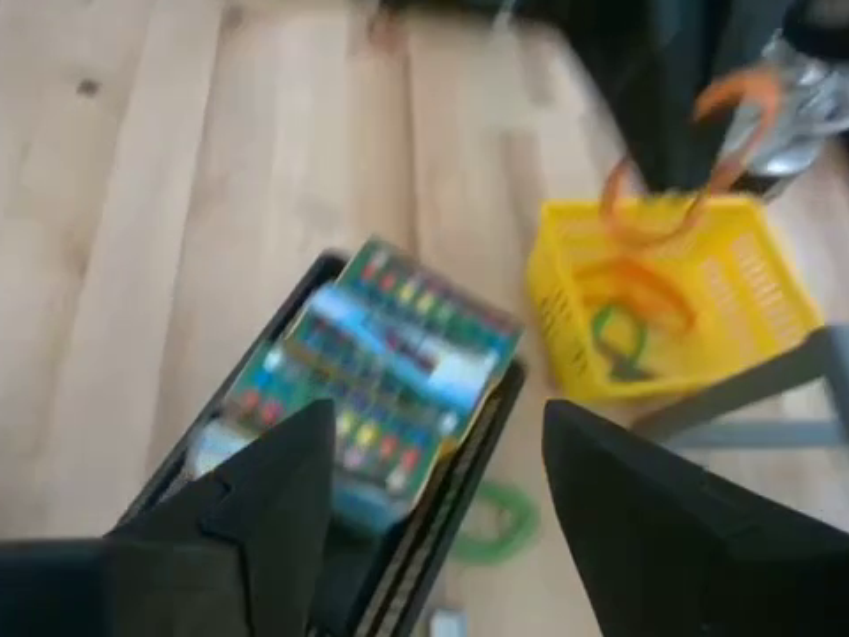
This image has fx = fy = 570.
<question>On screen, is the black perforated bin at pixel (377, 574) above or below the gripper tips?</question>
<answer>below</answer>
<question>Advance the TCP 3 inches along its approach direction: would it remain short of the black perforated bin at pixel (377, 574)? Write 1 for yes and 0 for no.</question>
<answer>1</answer>
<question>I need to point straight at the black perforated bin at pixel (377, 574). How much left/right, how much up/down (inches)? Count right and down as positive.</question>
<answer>[-0.7, 5.7]</answer>
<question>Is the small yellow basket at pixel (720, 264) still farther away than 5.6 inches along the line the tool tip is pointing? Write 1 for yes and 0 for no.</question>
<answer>1</answer>
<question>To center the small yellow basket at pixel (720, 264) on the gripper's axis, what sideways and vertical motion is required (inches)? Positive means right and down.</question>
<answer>[7.9, 1.5]</answer>
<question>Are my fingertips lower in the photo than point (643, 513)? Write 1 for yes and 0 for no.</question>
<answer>0</answer>
